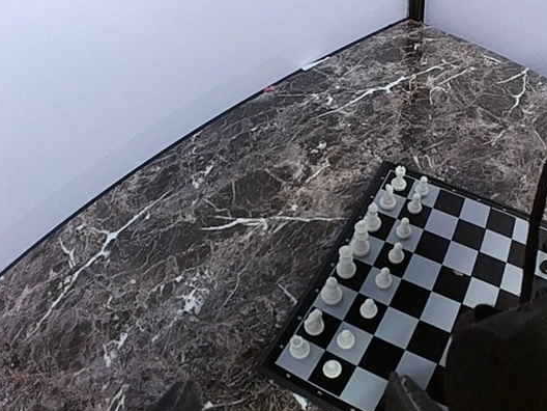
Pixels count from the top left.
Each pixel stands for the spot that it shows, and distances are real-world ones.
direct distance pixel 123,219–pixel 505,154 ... 0.53m
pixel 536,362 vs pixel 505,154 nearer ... pixel 536,362
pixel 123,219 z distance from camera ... 0.46m
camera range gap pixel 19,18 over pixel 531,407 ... 0.25m
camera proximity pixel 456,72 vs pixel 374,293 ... pixel 374,293
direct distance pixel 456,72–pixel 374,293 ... 0.45m
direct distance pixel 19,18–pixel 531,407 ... 0.53m
